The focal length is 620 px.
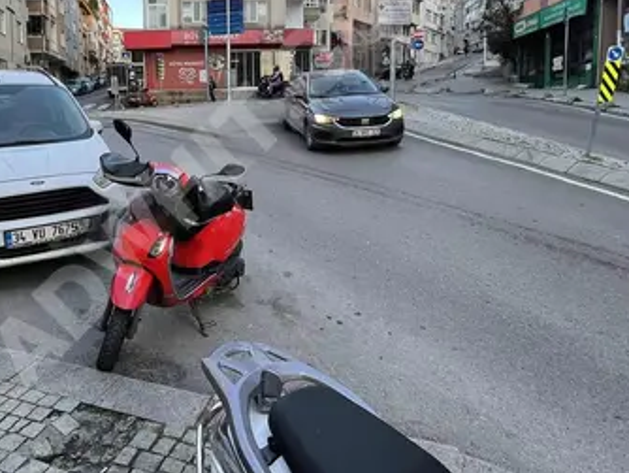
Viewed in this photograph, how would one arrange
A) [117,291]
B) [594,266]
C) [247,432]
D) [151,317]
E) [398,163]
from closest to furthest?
[247,432], [117,291], [151,317], [594,266], [398,163]

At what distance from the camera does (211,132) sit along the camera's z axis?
53.2 ft

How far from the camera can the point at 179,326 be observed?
4532mm

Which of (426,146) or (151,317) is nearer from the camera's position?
(151,317)

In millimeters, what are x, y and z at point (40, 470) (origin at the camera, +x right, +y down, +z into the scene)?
(-1244, 1040, 2844)

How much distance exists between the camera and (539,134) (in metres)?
14.3

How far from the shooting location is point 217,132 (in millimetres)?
16210

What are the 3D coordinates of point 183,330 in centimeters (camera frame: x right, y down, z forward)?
(-95, 65, 448)

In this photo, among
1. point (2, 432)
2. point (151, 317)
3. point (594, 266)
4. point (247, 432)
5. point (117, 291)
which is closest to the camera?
point (247, 432)

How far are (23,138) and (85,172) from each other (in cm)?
94

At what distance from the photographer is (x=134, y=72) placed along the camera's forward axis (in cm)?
3991

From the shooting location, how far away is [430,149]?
12.2 metres

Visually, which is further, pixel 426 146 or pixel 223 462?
pixel 426 146

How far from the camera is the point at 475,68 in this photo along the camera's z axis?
53971 mm

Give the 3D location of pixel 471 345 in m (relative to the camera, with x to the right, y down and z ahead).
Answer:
(1.00, 0.68, 4.39)

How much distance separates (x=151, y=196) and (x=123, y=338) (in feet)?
3.08

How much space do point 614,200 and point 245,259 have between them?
4887 mm

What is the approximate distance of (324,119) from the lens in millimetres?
11677

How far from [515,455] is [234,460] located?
1.91 meters

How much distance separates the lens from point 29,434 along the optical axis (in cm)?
308

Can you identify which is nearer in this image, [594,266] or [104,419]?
[104,419]

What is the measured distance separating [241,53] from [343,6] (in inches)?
981

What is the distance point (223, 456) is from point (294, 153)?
412 inches
